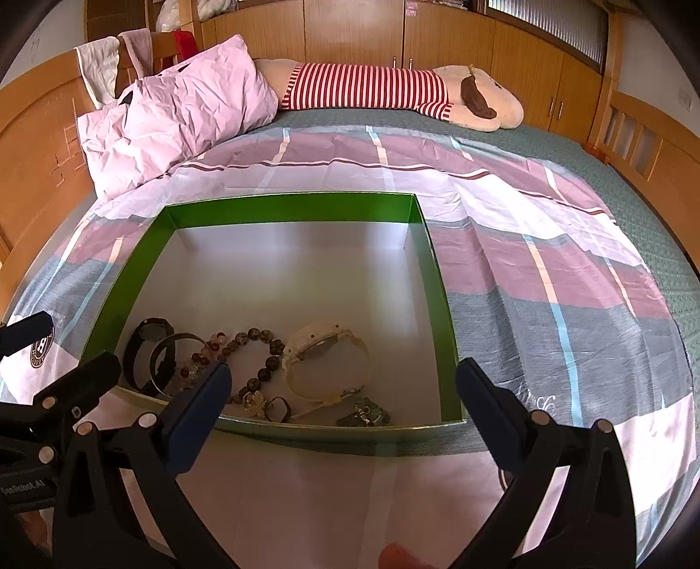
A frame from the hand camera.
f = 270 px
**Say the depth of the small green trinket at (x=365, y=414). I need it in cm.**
17.5 centimetres.

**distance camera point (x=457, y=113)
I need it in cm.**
63.7 centimetres.

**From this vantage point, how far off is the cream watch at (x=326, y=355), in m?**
0.214 metres.

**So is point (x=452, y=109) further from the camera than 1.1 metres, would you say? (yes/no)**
No.

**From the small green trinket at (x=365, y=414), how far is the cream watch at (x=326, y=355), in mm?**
60 millimetres.

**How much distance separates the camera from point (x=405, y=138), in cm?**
50.2 centimetres.

